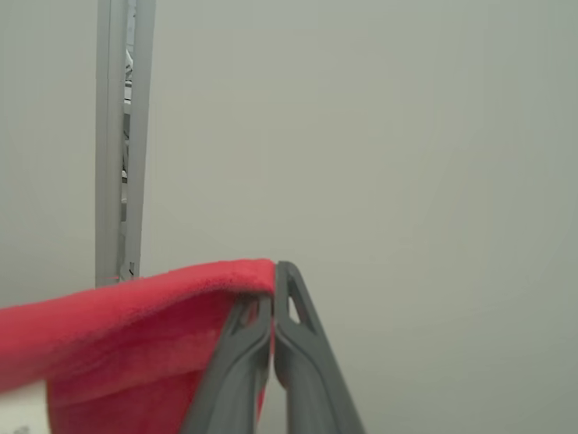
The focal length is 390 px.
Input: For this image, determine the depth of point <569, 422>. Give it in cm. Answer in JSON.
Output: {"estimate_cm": 57.9}
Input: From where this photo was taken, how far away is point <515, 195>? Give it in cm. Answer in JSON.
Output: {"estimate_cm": 51.0}
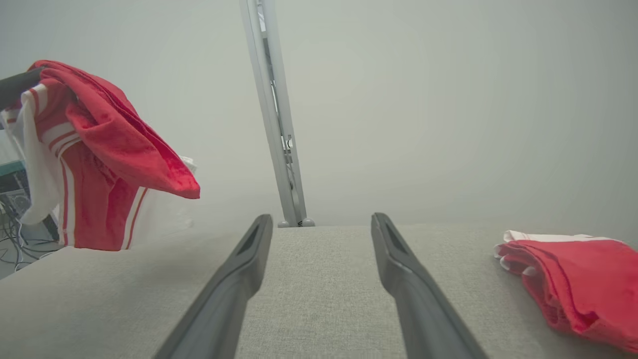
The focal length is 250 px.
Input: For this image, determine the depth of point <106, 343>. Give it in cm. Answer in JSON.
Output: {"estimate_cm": 24.9}
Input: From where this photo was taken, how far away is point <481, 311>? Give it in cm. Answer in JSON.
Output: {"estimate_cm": 23.6}
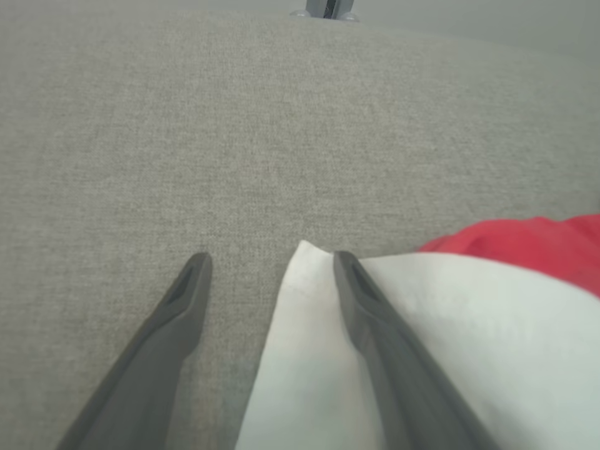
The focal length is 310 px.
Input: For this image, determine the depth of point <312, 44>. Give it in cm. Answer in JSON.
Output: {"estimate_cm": 19.1}
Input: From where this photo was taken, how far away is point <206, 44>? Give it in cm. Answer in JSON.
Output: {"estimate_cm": 16.9}
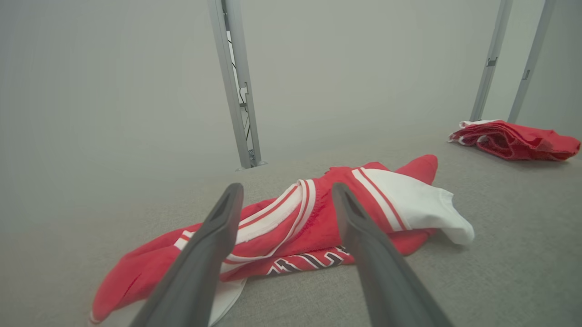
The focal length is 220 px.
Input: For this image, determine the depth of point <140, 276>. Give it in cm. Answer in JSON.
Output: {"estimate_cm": 13.5}
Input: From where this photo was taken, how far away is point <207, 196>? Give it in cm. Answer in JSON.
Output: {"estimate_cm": 36.3}
